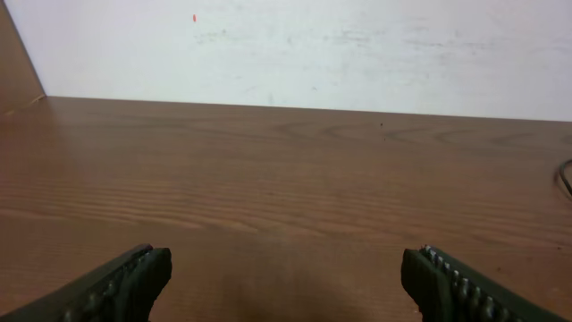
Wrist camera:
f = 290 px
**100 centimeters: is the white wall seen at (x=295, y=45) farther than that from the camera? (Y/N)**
N

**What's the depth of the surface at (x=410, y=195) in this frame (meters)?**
Roughly 0.387 meters from the viewpoint.

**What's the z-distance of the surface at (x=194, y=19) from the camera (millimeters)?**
536 millimeters from the camera.

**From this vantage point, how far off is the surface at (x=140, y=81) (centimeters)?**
The depth is 60.3 centimeters.

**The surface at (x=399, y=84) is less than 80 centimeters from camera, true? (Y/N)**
Y

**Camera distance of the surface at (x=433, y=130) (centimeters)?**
55.3 centimeters from the camera.

